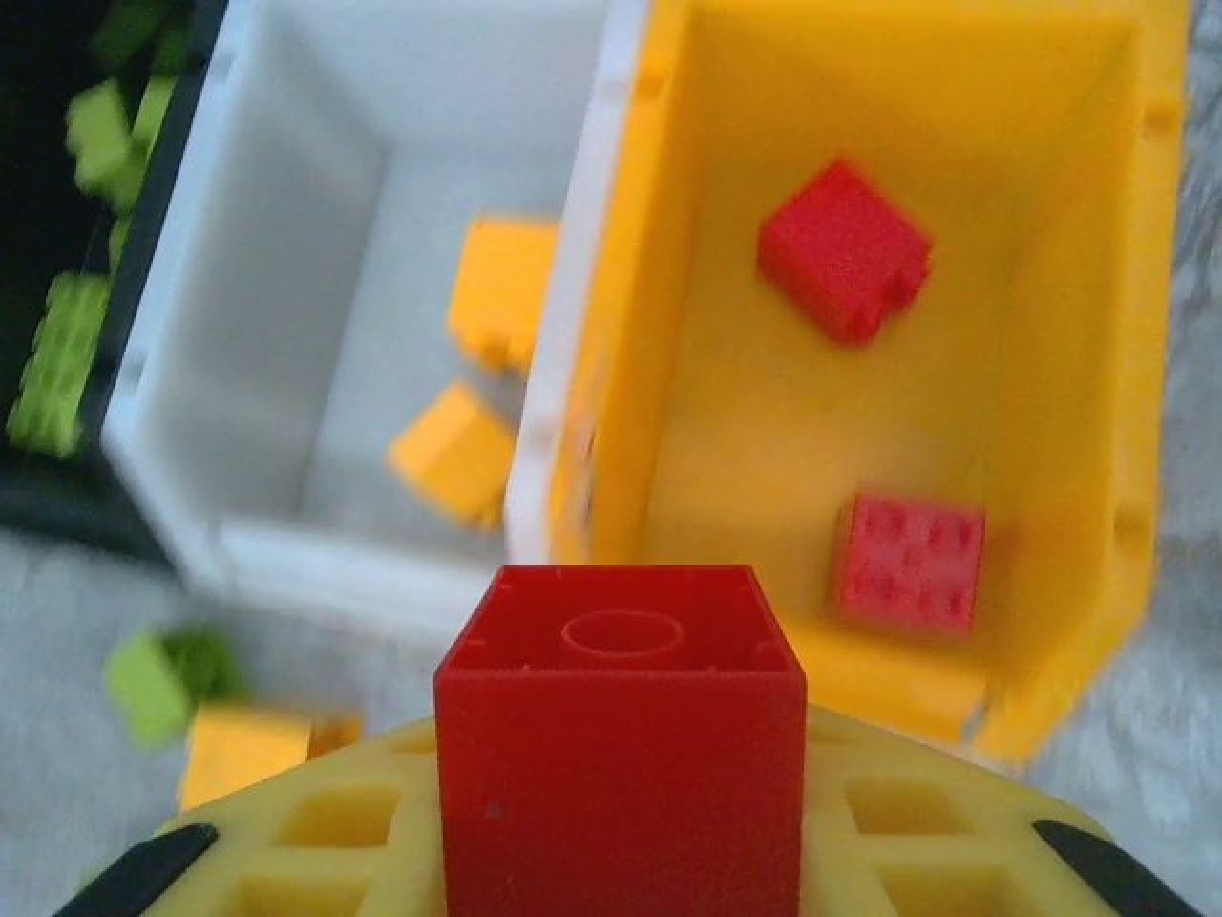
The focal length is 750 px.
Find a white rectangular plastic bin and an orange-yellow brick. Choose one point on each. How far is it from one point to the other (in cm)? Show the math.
White rectangular plastic bin: pixel (363, 125), depth ≈ 25.7 cm
Orange-yellow brick: pixel (455, 453), depth ≈ 22.2 cm
Offset in the image plane ≈ 12.1 cm
Depth offset = 25.7 − 22.2 = 3.5 cm
Straight-line distance = √(offset in the image plane² + depth offset²) = √(12.1² + 3.5²) = 12.6 cm
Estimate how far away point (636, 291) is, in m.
0.18
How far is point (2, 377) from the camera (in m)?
0.27
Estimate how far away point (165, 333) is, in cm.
19.3
